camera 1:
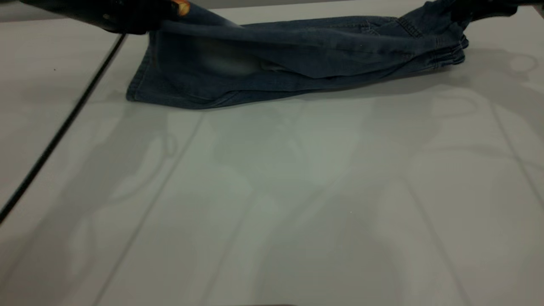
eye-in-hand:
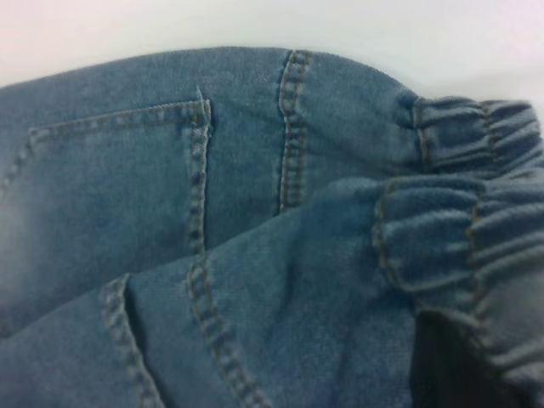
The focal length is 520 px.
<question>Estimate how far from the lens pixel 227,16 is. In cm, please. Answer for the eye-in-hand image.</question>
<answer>30.5 cm</answer>
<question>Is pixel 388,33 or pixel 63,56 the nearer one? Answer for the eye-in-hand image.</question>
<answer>pixel 388,33</answer>
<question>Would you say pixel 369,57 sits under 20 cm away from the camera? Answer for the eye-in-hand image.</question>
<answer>nope</answer>
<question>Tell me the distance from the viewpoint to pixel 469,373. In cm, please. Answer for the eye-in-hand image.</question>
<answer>9.6 cm</answer>
